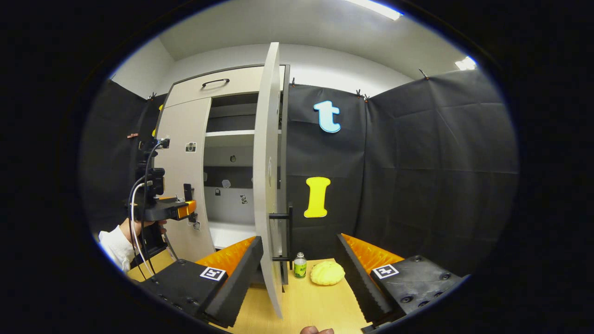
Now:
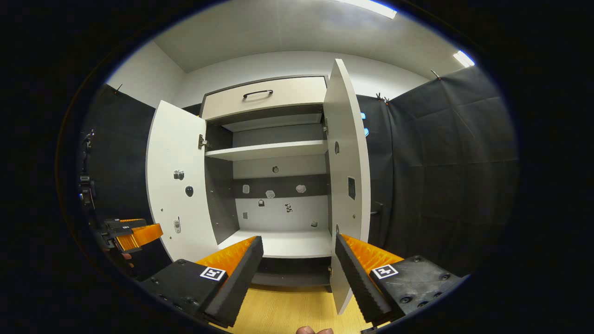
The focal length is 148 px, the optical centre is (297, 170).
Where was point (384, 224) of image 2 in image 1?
[350, 224]
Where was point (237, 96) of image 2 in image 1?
[198, 85]
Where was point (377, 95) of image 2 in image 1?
[357, 92]
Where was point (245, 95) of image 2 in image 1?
[204, 84]
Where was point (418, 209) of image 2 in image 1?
[386, 213]
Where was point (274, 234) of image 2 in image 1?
[228, 225]
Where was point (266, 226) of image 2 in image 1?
[221, 216]
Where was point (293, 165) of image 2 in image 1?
[250, 156]
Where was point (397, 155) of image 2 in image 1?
[368, 154]
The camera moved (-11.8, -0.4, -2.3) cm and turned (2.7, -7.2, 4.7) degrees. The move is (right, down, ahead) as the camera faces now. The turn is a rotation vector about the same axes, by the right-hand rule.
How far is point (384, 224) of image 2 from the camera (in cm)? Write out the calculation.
In image 1: (350, 224)
Lens distortion: too large to triangulate
Depth ≈ 88.8 cm
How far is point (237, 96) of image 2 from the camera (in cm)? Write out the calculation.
In image 1: (198, 85)
Lens distortion: too large to triangulate
Depth ≈ 45.0 cm
